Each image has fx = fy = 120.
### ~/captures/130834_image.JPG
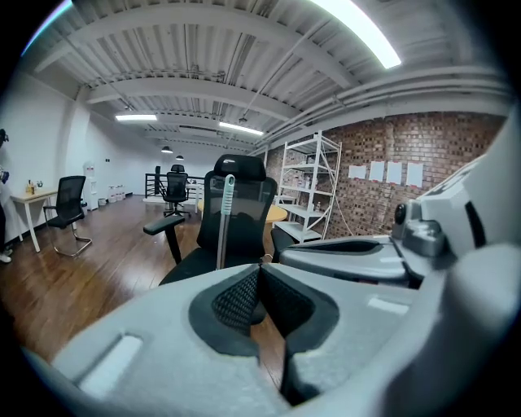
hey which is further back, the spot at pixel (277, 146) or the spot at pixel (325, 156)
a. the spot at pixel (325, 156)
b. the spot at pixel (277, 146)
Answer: b
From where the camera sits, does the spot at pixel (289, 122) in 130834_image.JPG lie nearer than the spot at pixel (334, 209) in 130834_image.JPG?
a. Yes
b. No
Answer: b
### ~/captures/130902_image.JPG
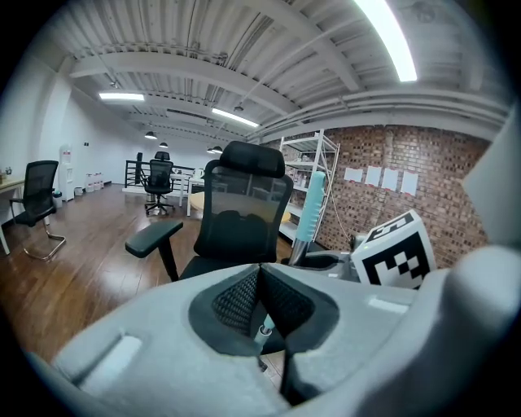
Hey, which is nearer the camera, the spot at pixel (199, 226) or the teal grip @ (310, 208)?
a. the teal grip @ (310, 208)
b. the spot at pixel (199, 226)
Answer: a
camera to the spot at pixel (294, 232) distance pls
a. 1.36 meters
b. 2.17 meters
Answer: b
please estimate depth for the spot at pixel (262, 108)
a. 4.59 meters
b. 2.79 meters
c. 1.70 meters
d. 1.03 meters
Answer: b
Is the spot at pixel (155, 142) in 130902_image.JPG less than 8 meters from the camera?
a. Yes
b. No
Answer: a
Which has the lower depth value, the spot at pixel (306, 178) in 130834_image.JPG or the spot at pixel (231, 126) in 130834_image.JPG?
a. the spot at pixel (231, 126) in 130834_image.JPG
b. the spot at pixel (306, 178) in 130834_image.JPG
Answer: b
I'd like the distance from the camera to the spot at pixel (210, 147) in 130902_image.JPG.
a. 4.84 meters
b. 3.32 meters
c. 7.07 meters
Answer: a
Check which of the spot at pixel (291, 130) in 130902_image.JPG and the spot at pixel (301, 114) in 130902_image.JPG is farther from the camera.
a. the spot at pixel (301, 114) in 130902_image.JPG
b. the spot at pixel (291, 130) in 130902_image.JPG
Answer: b
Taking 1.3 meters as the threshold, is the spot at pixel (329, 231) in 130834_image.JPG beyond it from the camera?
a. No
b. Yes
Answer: b
